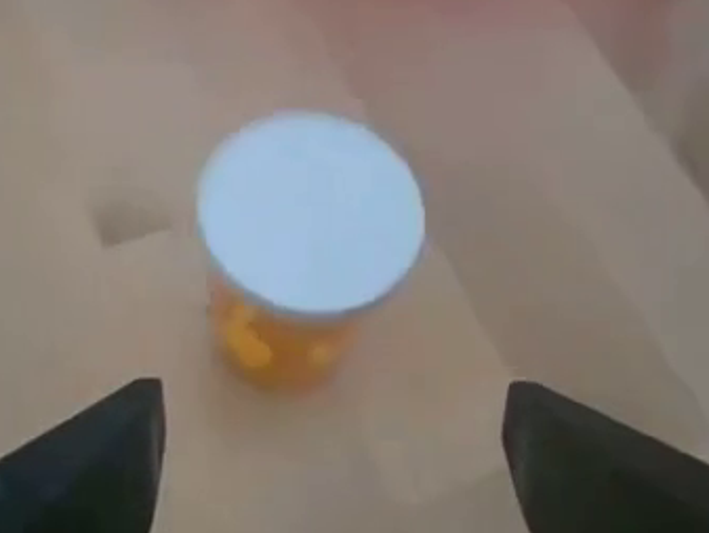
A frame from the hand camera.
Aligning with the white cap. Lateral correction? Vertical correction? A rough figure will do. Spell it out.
left by four millimetres, then up by thirty-one millimetres
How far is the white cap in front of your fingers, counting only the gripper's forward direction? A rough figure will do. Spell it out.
forty-one millimetres
